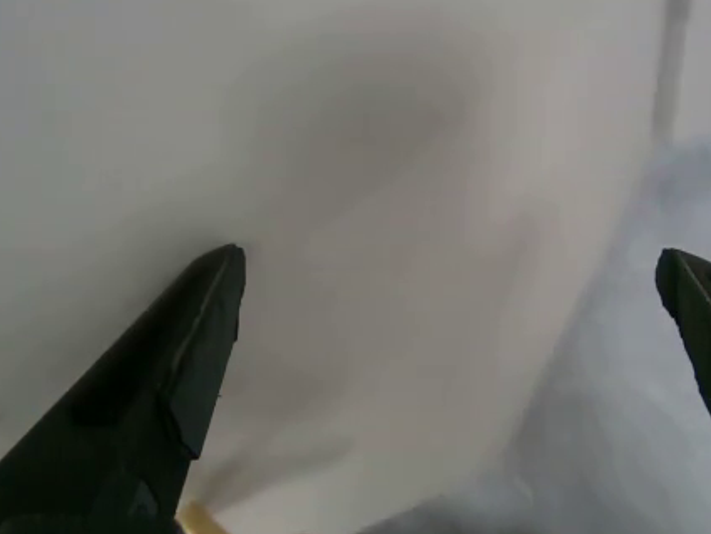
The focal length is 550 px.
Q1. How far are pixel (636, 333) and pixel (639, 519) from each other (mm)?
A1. 208

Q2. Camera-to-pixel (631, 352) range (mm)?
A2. 622

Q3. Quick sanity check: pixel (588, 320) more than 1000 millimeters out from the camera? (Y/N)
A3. N.

